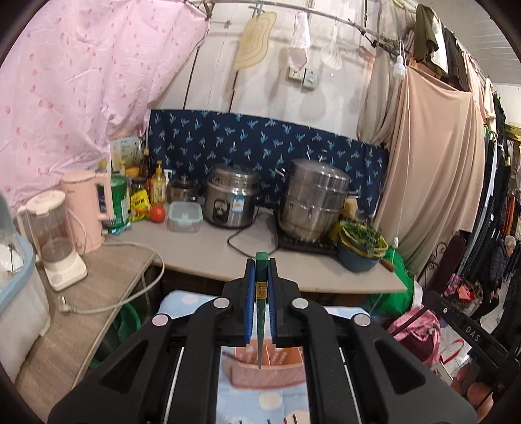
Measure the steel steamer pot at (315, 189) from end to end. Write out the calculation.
Actual size ~ 33.8 cm
Edge pixels: (299, 240), (324, 163)
Apparent size = sqrt((324 - 299)**2 + (240 - 163)**2) = 81 px
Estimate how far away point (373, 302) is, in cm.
88.9
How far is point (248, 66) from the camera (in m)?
0.77
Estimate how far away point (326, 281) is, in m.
0.69
